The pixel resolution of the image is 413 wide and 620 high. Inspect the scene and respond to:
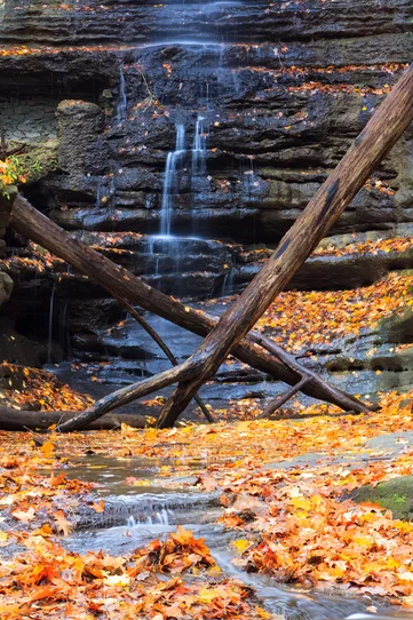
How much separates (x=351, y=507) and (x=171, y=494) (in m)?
1.22

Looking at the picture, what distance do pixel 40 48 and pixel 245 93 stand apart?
231 inches

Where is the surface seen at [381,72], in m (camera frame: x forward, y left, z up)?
(20.35, -4.58, 6.22)

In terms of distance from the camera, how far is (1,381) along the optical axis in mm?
12103

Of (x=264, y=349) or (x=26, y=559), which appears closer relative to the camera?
(x=26, y=559)

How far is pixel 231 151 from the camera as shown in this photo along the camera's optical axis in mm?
19933

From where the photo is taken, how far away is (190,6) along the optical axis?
2245cm

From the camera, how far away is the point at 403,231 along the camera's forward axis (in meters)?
18.8

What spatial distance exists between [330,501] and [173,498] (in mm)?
1010

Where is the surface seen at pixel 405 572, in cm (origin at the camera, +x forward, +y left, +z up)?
(349, -89, -118)

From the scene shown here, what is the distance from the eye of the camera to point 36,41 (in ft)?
70.7

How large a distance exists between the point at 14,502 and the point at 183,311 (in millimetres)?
5758

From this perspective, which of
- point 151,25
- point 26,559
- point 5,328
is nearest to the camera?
point 26,559

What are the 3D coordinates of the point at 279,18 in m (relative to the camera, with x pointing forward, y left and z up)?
(21.52, -2.03, 8.06)

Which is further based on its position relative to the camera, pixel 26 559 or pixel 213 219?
pixel 213 219

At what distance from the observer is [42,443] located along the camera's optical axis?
7750 mm

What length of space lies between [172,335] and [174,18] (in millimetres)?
10252

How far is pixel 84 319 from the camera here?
1781 cm

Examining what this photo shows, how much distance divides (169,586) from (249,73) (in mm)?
18778

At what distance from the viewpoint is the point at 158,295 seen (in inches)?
408

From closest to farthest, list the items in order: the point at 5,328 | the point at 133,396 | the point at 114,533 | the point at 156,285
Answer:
the point at 114,533 → the point at 133,396 → the point at 5,328 → the point at 156,285

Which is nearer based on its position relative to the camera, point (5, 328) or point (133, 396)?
point (133, 396)

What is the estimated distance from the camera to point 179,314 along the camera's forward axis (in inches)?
408
